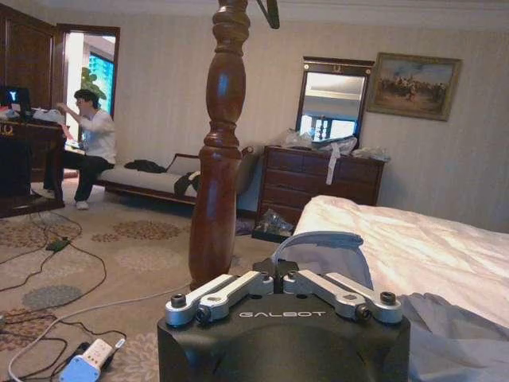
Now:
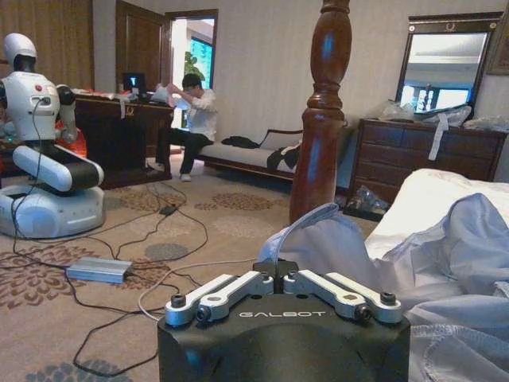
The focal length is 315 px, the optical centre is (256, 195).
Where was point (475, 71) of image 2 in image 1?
[358, 107]
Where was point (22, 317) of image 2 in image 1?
out of view
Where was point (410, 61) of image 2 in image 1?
[307, 94]
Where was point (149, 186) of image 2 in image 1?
[33, 217]
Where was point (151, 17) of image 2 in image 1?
[39, 26]
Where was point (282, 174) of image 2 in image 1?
[190, 200]
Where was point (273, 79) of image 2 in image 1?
[179, 104]
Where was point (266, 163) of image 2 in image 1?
[173, 188]
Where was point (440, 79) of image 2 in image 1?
[332, 110]
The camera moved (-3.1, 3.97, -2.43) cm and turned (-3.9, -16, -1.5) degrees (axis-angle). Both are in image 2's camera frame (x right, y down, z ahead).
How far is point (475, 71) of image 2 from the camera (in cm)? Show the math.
Match in image 1: (358, 107)
Lens distortion: small
Without the rotation = (358, 107) rotated by (3.9, 16, 1.5) degrees = (475, 72)
Disparity in y = 72 - 71 = 1 px, too small to triangulate
Estimated depth ≈ 288.3 cm
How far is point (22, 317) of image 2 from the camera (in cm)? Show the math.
Match in image 1: out of view, so can't triangulate
Estimated depth ≈ 115.1 cm
